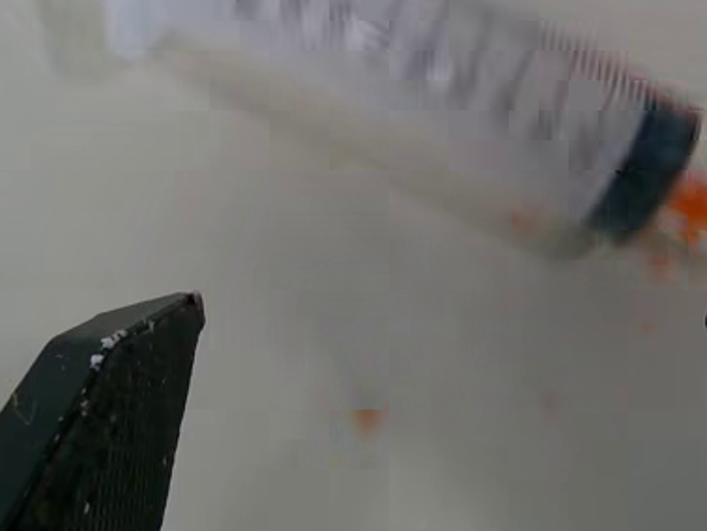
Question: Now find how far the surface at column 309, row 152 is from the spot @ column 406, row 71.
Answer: 3.4 cm

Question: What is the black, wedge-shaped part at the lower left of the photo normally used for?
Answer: Gripping and holding objects

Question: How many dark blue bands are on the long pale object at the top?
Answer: There is one dark blue band on it.

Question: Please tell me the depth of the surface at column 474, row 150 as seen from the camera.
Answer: 15.8 cm

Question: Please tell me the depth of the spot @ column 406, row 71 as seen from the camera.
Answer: 15.2 cm

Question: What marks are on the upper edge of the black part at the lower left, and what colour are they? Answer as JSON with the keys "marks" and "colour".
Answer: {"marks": "specks", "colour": "white"}

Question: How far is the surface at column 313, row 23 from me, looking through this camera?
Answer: 15.2 cm

